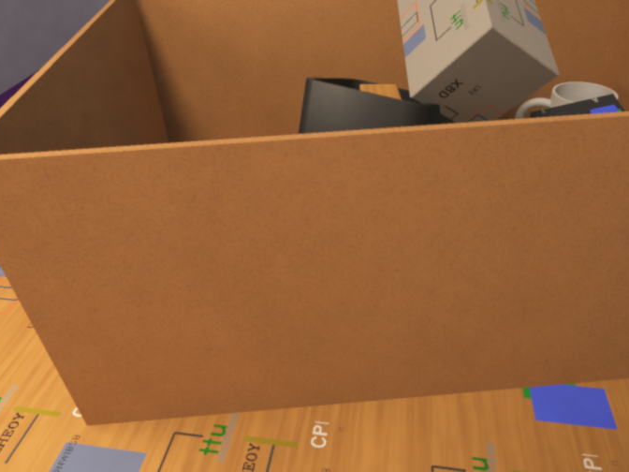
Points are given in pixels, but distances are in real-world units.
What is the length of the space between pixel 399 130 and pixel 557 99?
1.453 feet

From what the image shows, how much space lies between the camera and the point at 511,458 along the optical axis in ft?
1.141

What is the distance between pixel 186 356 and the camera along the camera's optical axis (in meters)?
0.344

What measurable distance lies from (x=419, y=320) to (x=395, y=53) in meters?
0.402

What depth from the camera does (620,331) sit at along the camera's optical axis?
360 millimetres

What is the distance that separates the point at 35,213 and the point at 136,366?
128mm

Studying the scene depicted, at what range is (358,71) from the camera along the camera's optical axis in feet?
2.094

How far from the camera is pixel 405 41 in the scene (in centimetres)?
39.0

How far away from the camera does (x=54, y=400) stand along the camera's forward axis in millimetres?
402

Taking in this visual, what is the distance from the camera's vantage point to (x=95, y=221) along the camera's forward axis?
0.275 metres

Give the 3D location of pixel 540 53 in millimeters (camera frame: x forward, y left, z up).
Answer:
(343, -151, 121)

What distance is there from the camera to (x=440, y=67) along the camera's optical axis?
0.345 meters

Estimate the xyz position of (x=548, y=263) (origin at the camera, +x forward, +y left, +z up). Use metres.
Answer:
(0.316, -0.143, -0.017)

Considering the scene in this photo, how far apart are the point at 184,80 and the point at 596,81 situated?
524mm

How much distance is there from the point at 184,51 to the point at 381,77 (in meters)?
0.239

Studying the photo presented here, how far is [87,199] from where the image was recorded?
26.7 centimetres

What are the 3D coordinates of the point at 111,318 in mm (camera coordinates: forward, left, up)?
(319, 124, -51)
